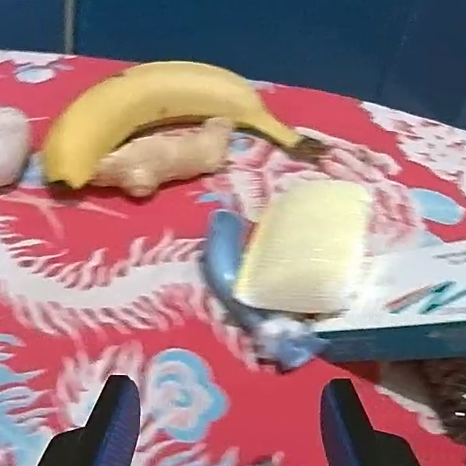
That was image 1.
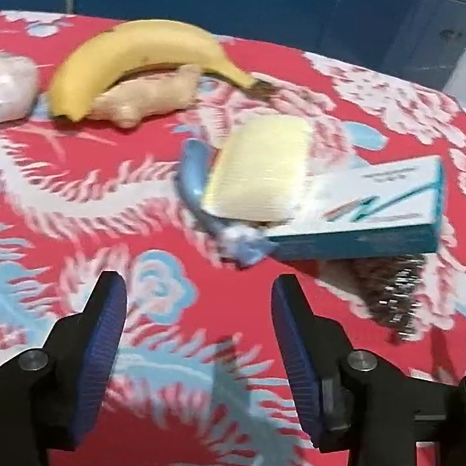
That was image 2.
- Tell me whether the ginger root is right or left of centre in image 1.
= left
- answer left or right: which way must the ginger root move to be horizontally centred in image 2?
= right
